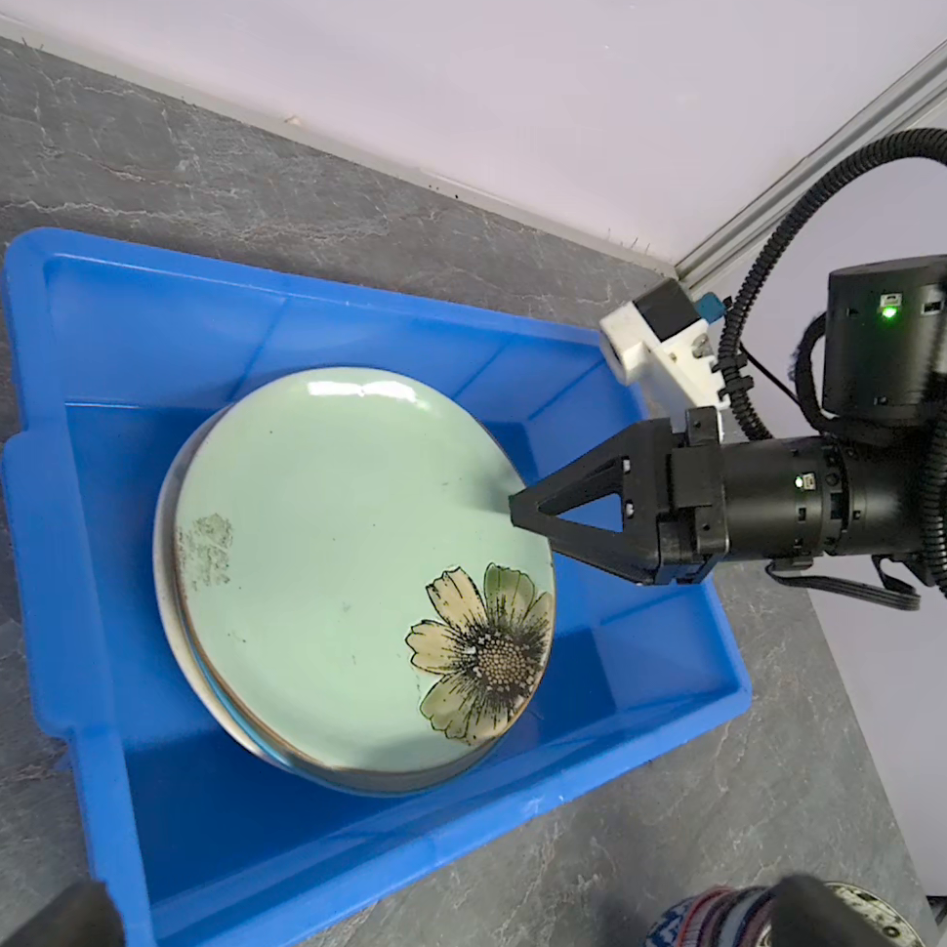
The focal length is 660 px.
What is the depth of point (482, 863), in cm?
36.8
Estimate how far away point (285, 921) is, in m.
0.21
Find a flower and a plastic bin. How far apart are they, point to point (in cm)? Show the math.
Flower: pixel (488, 650), depth ≈ 36.1 cm
Plastic bin: pixel (234, 858), depth ≈ 28.8 cm
Gap in the image plane ≈ 13.9 cm
Depth gap = 36.1 - 28.8 = 7.3 cm
Distance = √(gap in the image plane² + depth gap²) = √(13.9² + 7.3²) = 15.7 cm
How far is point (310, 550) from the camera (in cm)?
32.8
